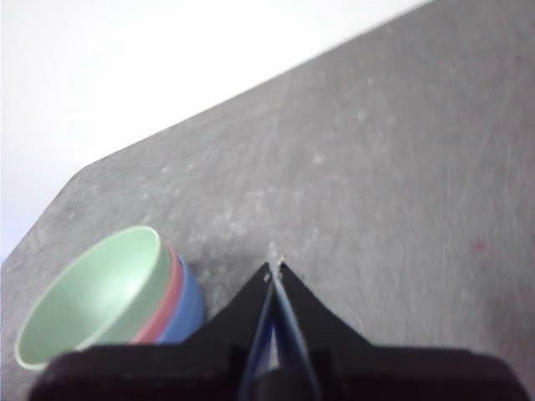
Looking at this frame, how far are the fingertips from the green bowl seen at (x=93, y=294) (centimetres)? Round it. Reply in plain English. Straight-line range from the fingertips to the green bowl seen at (x=93, y=294): 35 cm.
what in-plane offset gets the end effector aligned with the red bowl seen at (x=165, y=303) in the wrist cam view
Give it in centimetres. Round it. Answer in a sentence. To center the red bowl seen at (x=165, y=303) on the tool axis, the gripper moves 9 cm to the left and 12 cm down.
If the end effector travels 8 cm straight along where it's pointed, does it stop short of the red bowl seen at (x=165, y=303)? Yes.
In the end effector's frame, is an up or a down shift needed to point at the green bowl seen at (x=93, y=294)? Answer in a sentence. In the end effector's frame, the vertical direction toward the green bowl seen at (x=93, y=294) is down.
